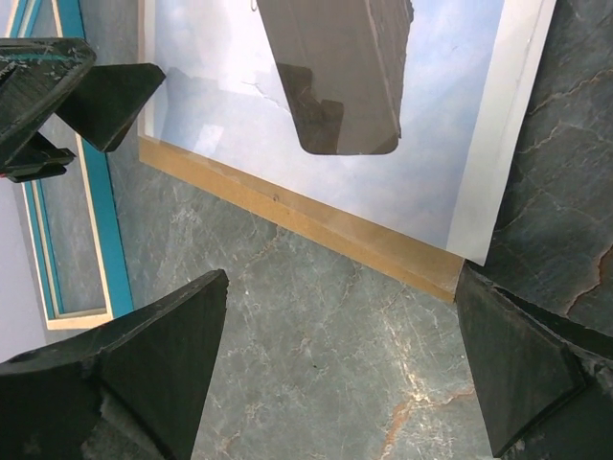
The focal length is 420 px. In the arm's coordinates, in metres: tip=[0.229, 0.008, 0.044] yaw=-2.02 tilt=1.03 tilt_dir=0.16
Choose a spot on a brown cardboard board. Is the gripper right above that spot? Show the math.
Brown cardboard board: at (419, 264)
Going straight down, the gripper lands at: (395, 264)
Offset right in the image ≈ 0.011 m
Offset up in the image ≈ 0.002 m
Image right, in the arm's axes = (cos(yaw), sin(yaw)) = (cos(-2.02), sin(-2.02)) = (-0.434, -0.901)
Image up, in the arm's axes = (-sin(yaw), cos(yaw)) = (0.901, -0.434)
Move = offset right × image right + offset up × image up = 0.011 × (-0.434, -0.901) + 0.002 × (0.901, -0.434) = (-0.003, -0.011) m
New position = tip + move = (0.229, 0.008) + (-0.003, -0.011) = (0.226, -0.003) m
Distance to move = √((-0.003)² + (-0.011)²) = 0.011 m
Lined up (within 0.02 m)? 0.011 < 0.02, so yes
